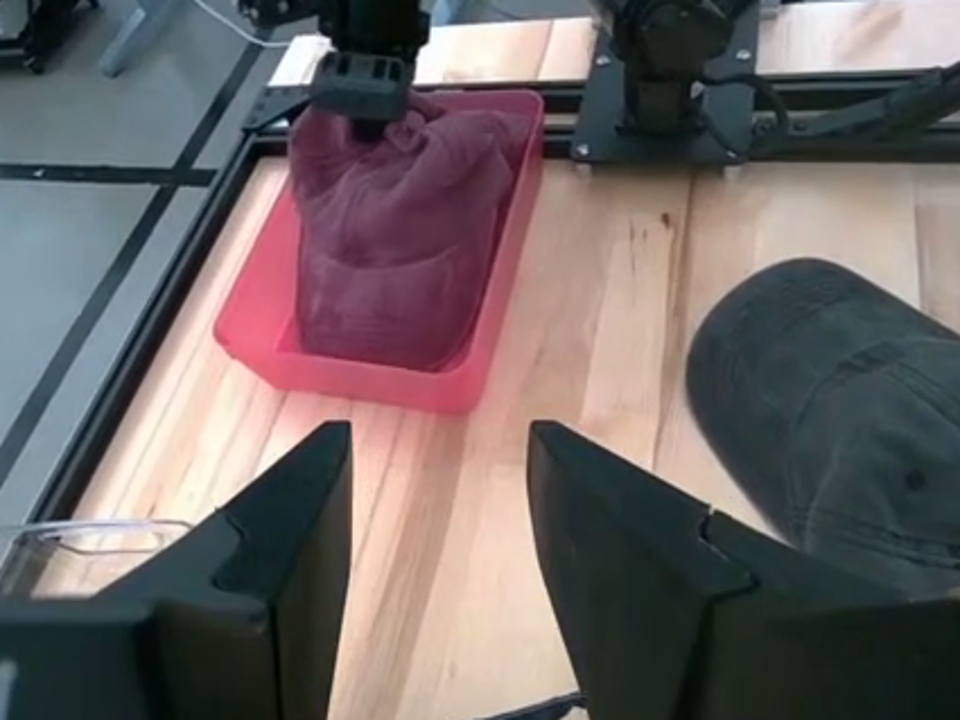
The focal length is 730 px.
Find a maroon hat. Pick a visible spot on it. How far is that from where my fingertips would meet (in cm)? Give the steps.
Where the fingertips would meet: at (444, 459), depth ≈ 11.0 cm
Maroon hat: at (403, 197), depth ≈ 46.5 cm
Ahead = object depth − fingertip depth = 46.5 − 11.0 = 35.5 cm
Right of the fingertips ≈ 0.7 cm
Down from the fingertips ≈ -10.4 cm
Total distance = √(ahead² + right² + down²) = √(35.5² + 0.7² + (-10.4)²) = 37.0 cm
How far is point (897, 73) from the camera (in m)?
0.521
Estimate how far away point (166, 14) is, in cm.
280.4
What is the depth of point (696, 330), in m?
0.476
